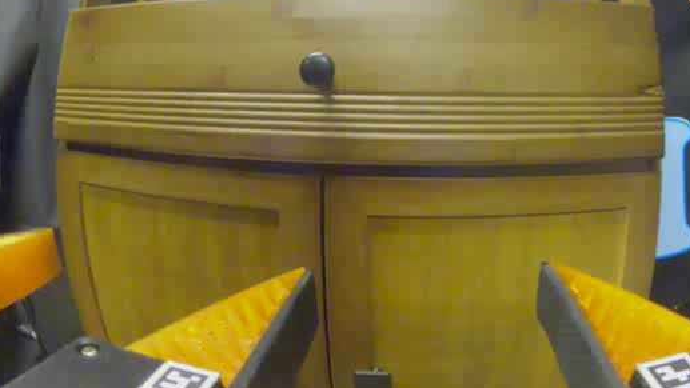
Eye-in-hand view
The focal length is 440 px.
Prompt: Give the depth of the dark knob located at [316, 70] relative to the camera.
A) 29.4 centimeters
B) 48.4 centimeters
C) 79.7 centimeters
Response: A

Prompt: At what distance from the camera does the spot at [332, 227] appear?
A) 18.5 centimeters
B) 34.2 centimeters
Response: B

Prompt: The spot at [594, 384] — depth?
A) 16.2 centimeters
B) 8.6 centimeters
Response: B

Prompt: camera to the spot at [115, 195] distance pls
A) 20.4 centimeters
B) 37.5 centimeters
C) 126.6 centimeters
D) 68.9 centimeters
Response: B

